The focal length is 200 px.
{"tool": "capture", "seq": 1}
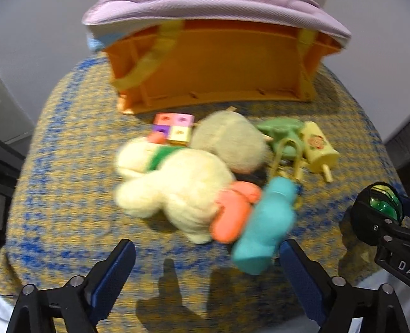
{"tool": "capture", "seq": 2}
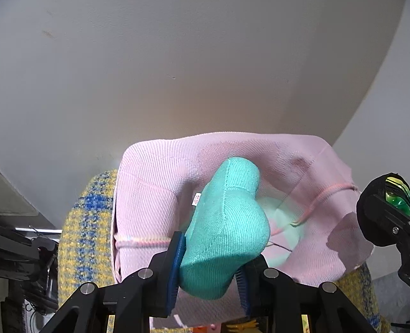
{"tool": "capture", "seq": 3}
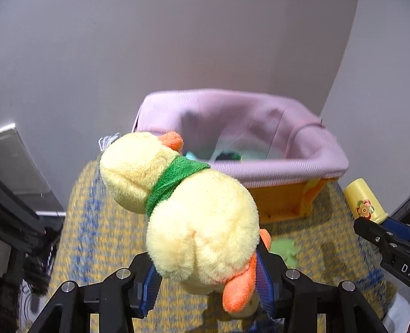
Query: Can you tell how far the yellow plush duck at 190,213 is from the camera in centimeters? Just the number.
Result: 8.3
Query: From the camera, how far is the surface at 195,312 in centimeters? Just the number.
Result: 20.9
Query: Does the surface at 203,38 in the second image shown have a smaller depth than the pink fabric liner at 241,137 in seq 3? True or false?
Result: true
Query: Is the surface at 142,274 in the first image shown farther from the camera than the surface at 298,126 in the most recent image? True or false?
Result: false
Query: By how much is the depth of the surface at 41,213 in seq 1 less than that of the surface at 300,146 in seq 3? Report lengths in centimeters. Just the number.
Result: 13.6
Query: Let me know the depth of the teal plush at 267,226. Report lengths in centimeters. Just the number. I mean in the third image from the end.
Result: 11.3
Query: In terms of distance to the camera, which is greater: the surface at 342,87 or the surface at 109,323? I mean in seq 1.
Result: surface at 342,87
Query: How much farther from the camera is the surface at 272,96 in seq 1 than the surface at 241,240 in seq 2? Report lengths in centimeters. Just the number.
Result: 18.3
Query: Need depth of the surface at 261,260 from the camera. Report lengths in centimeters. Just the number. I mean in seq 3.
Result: 8.4
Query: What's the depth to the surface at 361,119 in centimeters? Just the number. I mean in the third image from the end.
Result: 26.3
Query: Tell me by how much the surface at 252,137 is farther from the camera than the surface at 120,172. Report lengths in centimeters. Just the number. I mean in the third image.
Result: 28.9
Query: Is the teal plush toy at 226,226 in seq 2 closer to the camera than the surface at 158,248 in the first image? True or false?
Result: true
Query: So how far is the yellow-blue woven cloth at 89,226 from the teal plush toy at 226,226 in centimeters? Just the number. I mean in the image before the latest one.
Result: 31.1
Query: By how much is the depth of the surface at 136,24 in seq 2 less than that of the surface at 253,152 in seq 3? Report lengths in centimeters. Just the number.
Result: 17.4
